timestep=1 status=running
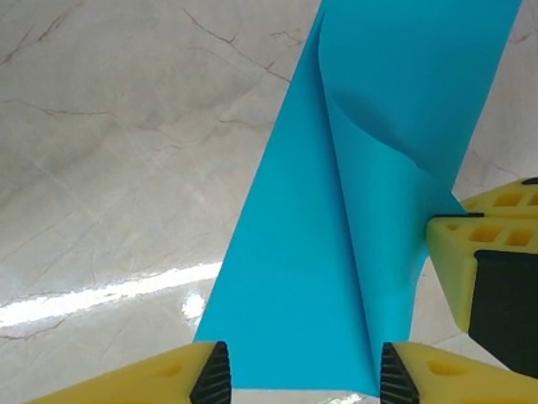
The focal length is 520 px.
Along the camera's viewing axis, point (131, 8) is 12.6cm out.
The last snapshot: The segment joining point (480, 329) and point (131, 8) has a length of 14.5cm.
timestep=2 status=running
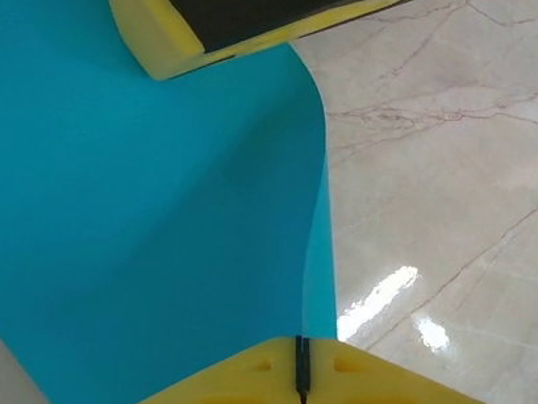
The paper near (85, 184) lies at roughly 12.4cm from the camera.
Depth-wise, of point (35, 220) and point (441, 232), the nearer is point (35, 220).
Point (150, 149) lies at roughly 12.9cm from the camera.
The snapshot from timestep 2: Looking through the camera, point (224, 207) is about 13.5cm away.
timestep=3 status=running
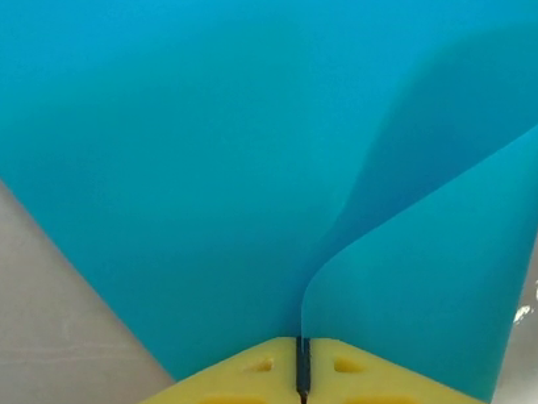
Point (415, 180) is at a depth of 10.0cm.
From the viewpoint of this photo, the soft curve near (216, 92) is 8.2cm away.
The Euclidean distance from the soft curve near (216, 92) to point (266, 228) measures 2.4cm.
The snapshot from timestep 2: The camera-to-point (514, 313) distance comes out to 15.9cm.
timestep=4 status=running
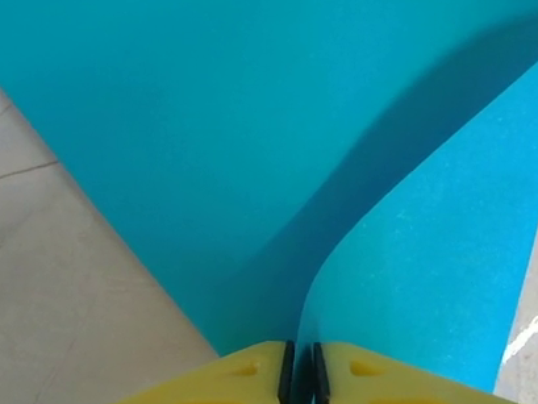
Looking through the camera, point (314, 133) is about 9.6cm away.
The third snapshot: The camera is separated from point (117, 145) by 7.8cm.
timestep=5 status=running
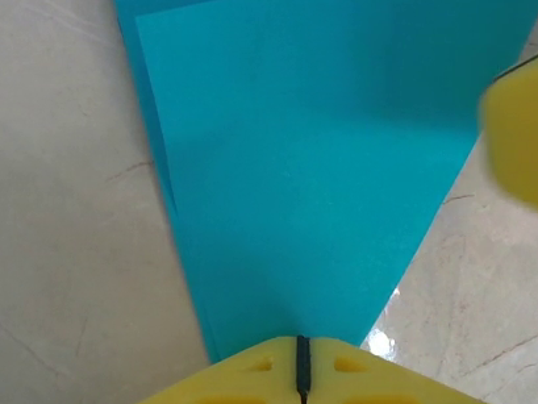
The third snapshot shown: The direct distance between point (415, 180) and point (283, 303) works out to 3.5cm.
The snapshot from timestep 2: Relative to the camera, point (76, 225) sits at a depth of 12.3cm.
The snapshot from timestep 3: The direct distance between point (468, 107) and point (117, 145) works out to 6.9cm.
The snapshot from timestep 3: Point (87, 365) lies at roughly 8.2cm from the camera.
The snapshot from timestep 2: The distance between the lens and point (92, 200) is 12.5cm.
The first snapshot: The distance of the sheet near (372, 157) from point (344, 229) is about 3.0cm.
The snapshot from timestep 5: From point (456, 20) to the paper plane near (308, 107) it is 3.8cm.
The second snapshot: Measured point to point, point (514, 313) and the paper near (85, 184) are 13.1cm apart.
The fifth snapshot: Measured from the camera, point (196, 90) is 8.5cm away.
